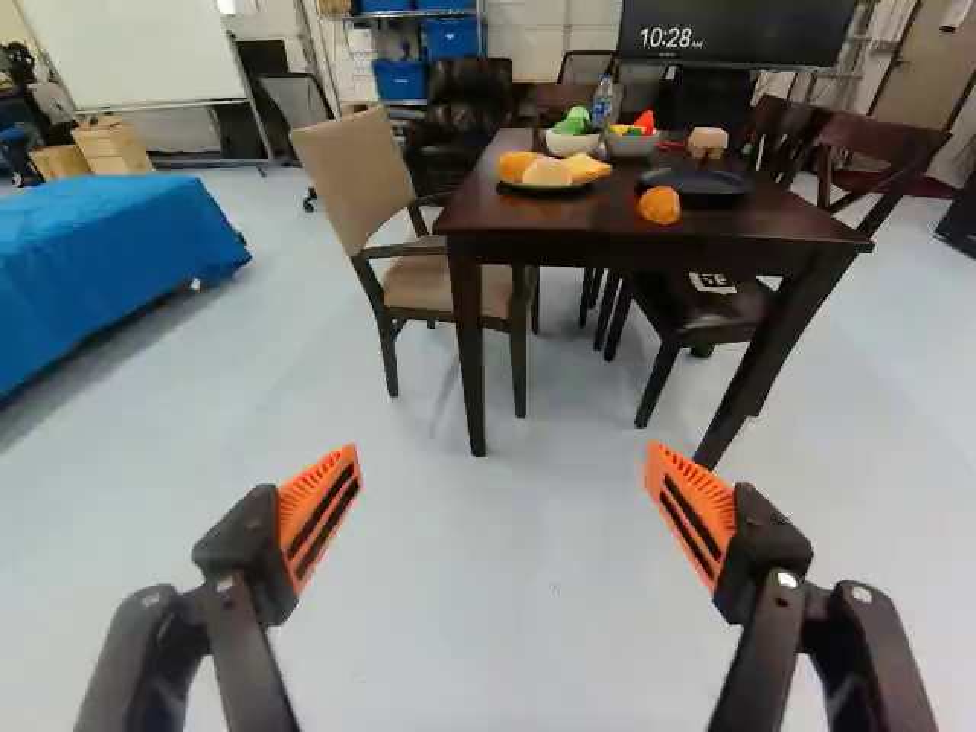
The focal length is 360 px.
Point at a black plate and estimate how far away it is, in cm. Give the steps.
Pixel: (703, 189)
Edges: (638, 185), (750, 191)
Span in the image = sqrt((750 - 638)**2 + (191 - 185)**2) = 112 px
Actual span ~ 25.3 cm
Depth = focal length * actual span / span in the image = 360 * 25.3 / 112 = 81.3 cm
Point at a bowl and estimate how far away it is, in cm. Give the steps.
Pixel: (565, 145)
Edges: (547, 142), (598, 147)
Span in the image = sqrt((598 - 547)**2 + (147 - 142)**2) = 51 px
Actual span ~ 14.7 cm
Depth = focal length * actual span / span in the image = 360 * 14.7 / 51 = 103.8 cm
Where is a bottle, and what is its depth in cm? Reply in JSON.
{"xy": [601, 118], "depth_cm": 105.8}
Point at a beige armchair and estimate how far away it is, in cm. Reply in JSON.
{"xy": [351, 156], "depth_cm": 89.6}
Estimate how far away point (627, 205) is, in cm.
75.2
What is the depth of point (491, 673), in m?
0.757
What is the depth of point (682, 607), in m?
0.843
